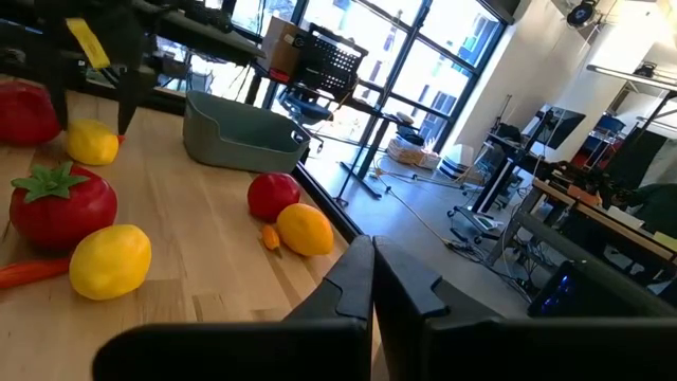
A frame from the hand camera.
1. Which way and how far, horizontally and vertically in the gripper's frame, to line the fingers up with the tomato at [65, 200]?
left 0.221 m, down 0.040 m
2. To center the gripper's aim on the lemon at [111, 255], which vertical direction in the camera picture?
down
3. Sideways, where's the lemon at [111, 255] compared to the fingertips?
left 0.178 m
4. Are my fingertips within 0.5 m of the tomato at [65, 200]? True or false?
true
